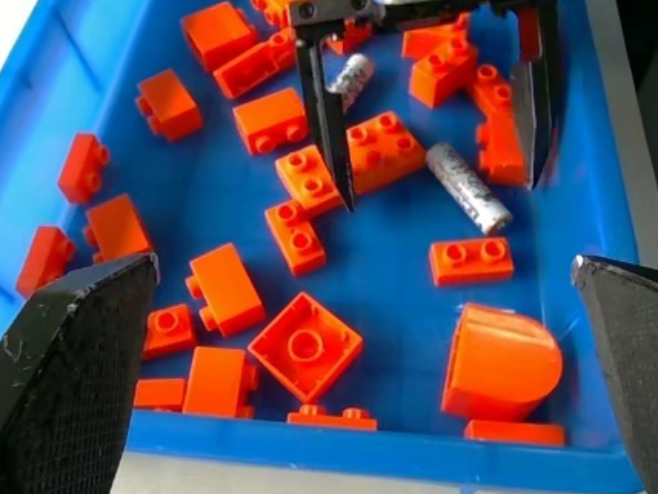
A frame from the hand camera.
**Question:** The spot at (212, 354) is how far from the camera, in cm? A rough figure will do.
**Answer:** About 21 cm.

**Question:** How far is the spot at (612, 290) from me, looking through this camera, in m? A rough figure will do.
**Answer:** About 0.09 m.

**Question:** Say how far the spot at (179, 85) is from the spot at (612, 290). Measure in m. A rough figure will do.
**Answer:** About 0.23 m.

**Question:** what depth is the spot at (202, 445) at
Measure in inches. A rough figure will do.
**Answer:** About 6 in.

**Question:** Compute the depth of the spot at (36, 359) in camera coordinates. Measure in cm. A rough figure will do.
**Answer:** About 6 cm.

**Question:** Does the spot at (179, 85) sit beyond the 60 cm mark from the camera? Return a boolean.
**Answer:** False

